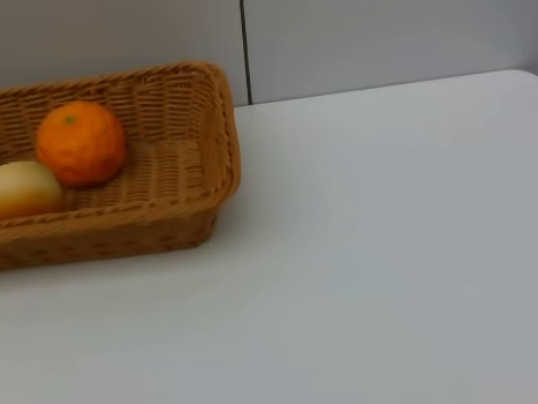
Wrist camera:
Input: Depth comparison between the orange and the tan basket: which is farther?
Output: The orange
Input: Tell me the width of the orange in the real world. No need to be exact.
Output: 7 centimeters
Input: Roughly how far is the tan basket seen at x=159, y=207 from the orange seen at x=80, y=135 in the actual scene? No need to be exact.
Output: 12 centimeters
